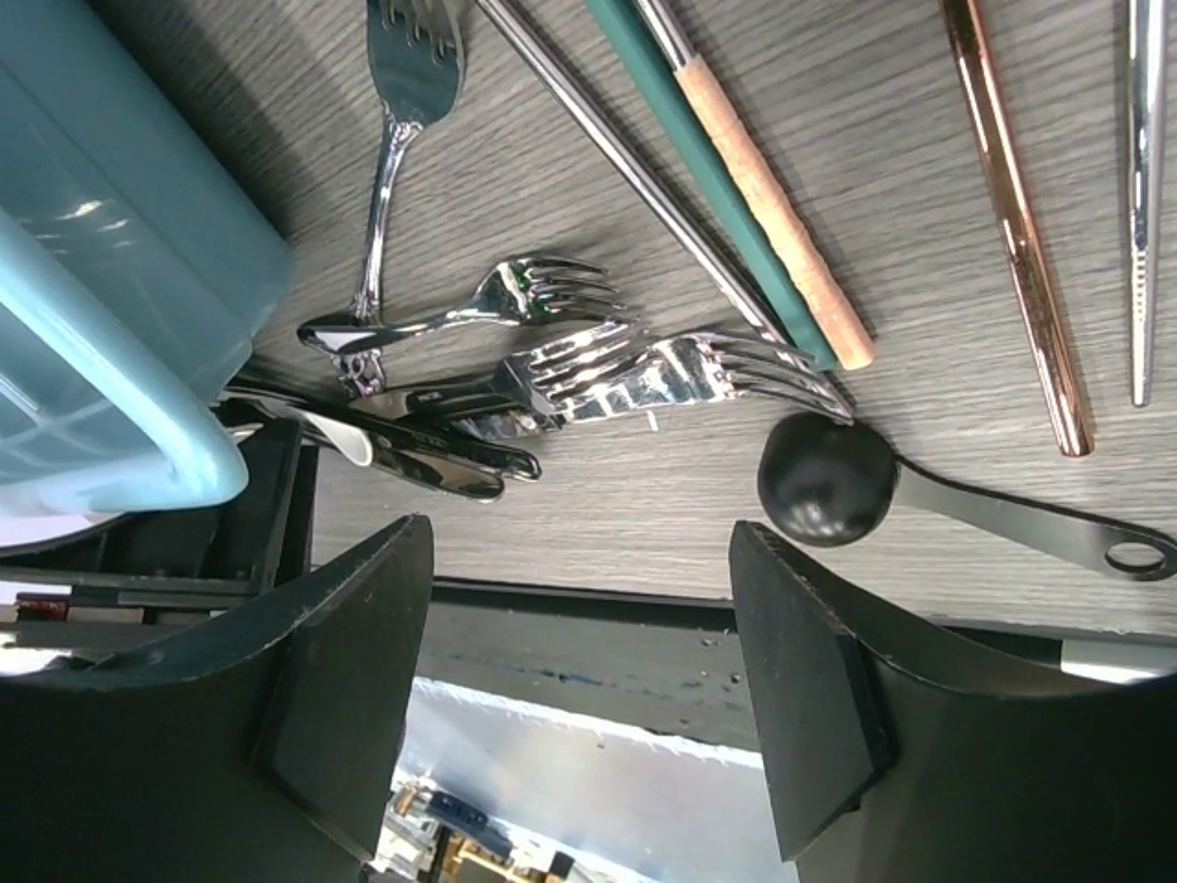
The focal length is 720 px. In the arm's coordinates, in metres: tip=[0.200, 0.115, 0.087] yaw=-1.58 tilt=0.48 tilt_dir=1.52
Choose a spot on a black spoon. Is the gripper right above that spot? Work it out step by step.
Black spoon: pixel (832, 479)
Going straight down, the gripper lands at: (708, 325)
Offset right in the image ~ 0.043 m
Offset up in the image ~ -0.025 m
Image right, in the arm's axes = (cos(yaw), sin(yaw)) = (cos(-1.58), sin(-1.58)) = (-0.009, -1.000)
Image up, in the arm's axes = (-sin(yaw), cos(yaw)) = (1.000, -0.009)
Move = offset right * image right + offset up * image up = 0.043 * (-0.009, -1.000) + (-0.025) * (1.000, -0.009) = (-0.025, -0.043) m
Goal = tip + move = (0.200, 0.115) + (-0.025, -0.043) = (0.175, 0.072) m
Distance to move = sqrt((-0.025)**2 + (-0.043)**2) = 0.050 m
Lined up (within 0.02 m)? 0.050 >= 0.02, so no
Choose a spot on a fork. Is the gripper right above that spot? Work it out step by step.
Fork: pixel (528, 289)
Going straight down, the gripper lands at: (708, 325)
Offset right in the image ~ -0.054 m
Offset up in the image ~ -0.005 m, after correcting for the viewing angle (in raw pixels, the point is above the landing spot)
Image right, in the arm's axes = (cos(yaw), sin(yaw)) = (cos(-1.58), sin(-1.58)) = (-0.009, -1.000)
Image up, in the arm's axes = (-sin(yaw), cos(yaw)) = (1.000, -0.009)
Move = offset right * image right + offset up * image up = -0.054 * (-0.009, -1.000) + (-0.005) * (1.000, -0.009) = (-0.005, 0.054) m
Goal = tip + move = (0.200, 0.115) + (-0.005, 0.054) = (0.195, 0.169) m
Distance to move = sqrt((-0.005)**2 + 0.054**2) = 0.054 m
Lined up (within 0.02 m)? 0.054 >= 0.02, so no
